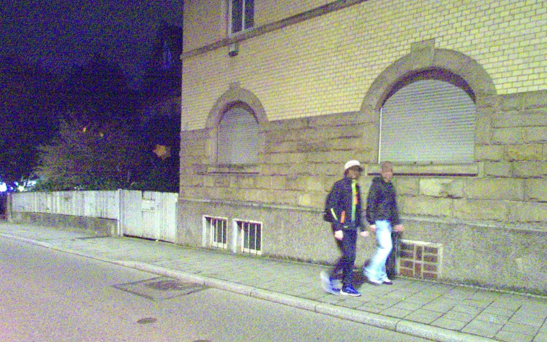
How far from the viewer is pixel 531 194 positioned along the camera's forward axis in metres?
5.16

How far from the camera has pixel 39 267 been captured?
28.2ft

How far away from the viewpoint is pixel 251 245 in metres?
9.38

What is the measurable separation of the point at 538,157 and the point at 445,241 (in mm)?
1701

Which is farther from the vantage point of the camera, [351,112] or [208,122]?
[208,122]

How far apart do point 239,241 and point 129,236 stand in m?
5.26

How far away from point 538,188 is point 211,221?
285 inches

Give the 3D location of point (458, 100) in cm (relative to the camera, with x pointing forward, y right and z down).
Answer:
(614, 288, -106)

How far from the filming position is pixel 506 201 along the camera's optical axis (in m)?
5.39

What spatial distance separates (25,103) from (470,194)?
3172cm

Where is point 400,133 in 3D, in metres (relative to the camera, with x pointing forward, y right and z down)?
(6.81, 2.19, -0.63)

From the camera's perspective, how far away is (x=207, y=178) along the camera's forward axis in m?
10.3

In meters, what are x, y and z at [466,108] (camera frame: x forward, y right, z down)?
(6.08, 2.98, -0.94)

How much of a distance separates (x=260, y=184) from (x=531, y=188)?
5.24m

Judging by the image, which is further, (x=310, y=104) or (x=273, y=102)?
(x=273, y=102)

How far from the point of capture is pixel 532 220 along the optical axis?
5150mm

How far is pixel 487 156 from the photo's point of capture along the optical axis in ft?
18.3

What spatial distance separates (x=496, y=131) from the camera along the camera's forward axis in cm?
554

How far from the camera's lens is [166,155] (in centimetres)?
2841

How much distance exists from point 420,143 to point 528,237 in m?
2.14

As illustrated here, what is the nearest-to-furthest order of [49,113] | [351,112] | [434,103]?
[434,103]
[351,112]
[49,113]

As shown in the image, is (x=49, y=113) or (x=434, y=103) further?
(x=49, y=113)

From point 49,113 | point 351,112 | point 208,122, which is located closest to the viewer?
point 351,112
